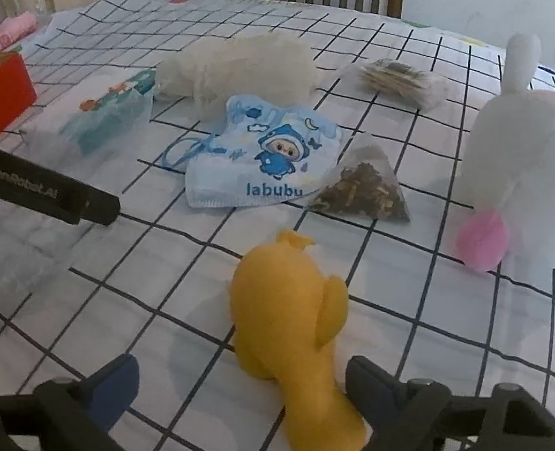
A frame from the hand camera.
Depth reading at pixel (x=538, y=211)? Roughly is fine. Write numbers in words.
Seventeen centimetres
How far is pixel (x=467, y=121) from the white plush rabbit located at (x=542, y=170)? Roughly is fine. Write numbers in words.
Sixteen centimetres
Could you work out the distance between the yellow soft duck located at (x=296, y=309) and pixel (x=482, y=344)? Roughly is fine. Write numbers in words.
Ten centimetres
Estimate the distance between the camera and pixel (x=482, y=344). Roughly is fine. Write numbers in words.
Seventeen centimetres
At what distance from the camera does pixel (x=222, y=176) appear? Roughly is fine. Write numbers in words.
Twenty-four centimetres
